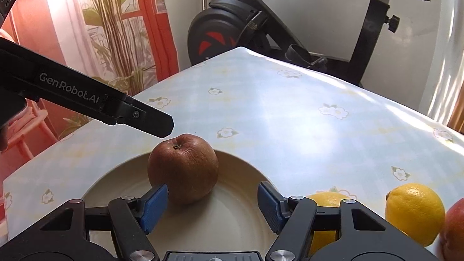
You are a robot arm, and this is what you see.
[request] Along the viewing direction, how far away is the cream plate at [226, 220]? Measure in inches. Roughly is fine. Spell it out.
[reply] Eight inches.
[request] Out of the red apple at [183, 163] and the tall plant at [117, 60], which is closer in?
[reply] The red apple.
